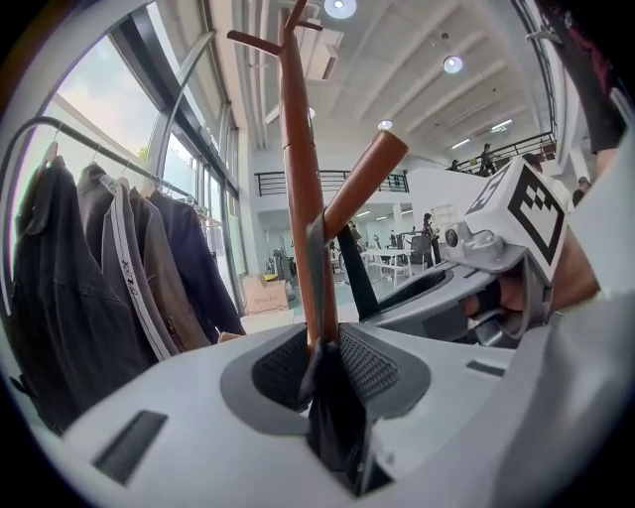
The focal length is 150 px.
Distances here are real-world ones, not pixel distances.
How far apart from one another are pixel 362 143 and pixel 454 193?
3709 millimetres

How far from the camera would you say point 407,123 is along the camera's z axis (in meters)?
4.137

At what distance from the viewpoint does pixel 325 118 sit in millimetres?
4252

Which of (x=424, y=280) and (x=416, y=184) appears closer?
(x=424, y=280)

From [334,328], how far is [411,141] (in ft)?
24.688

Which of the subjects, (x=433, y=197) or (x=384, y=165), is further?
(x=433, y=197)

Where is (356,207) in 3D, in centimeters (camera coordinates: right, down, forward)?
(2.5, -2.9, 9.5)

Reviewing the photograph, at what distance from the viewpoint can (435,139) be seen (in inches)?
184.65

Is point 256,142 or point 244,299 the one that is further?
point 256,142

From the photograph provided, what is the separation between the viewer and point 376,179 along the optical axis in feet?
0.263

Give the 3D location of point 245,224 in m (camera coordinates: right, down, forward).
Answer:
(-1.764, -0.642, 3.339)

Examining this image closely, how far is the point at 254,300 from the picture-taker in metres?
2.454

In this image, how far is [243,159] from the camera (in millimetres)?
3258

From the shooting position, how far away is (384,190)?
537.9cm

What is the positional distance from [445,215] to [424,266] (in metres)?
2.749

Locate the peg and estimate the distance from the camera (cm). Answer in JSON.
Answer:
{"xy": [363, 184], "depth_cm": 8.5}

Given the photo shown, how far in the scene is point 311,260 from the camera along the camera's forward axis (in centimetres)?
10.1

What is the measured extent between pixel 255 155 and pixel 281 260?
373.7 centimetres
